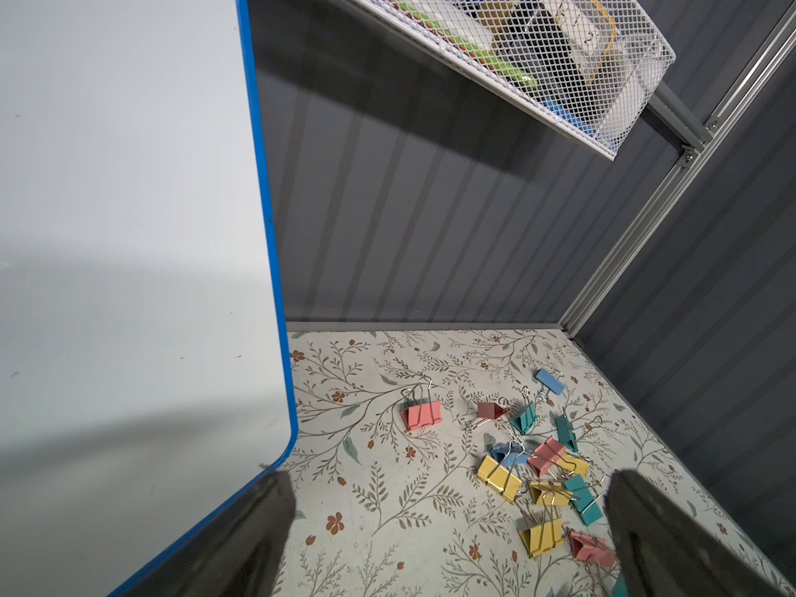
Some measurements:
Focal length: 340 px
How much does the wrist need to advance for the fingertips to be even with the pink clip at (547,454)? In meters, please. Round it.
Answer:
0.25
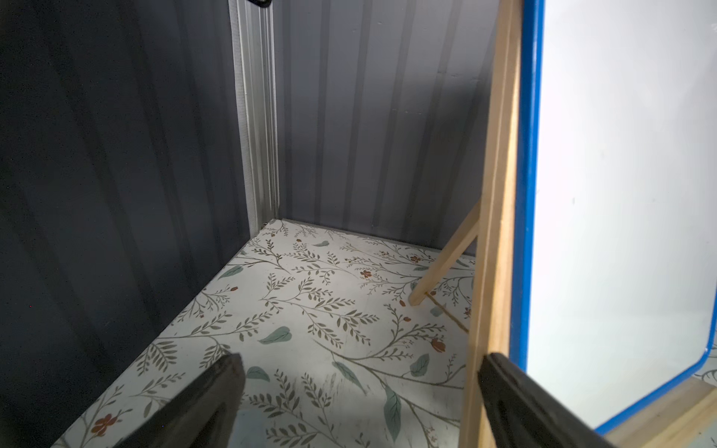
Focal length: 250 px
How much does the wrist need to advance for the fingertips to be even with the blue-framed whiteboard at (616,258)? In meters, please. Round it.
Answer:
0.05
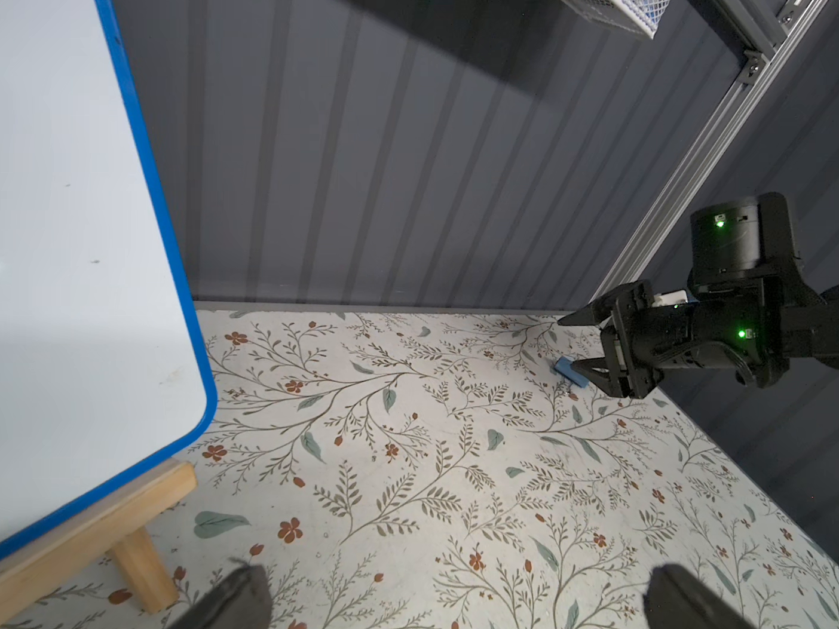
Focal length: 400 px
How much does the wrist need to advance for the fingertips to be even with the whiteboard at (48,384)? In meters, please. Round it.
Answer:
0.07
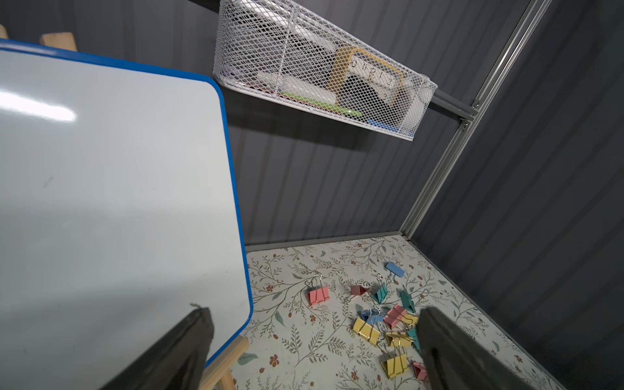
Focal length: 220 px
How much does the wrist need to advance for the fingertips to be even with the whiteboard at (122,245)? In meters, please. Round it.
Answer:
0.08
